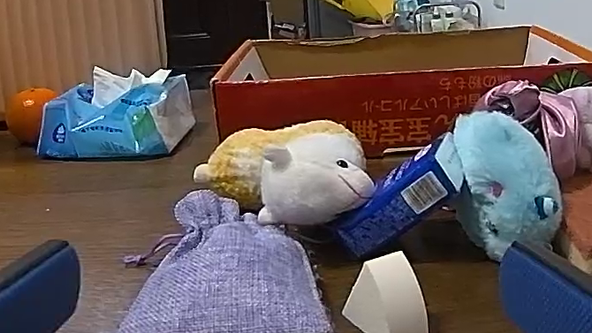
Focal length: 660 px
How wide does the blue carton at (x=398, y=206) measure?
30 millimeters
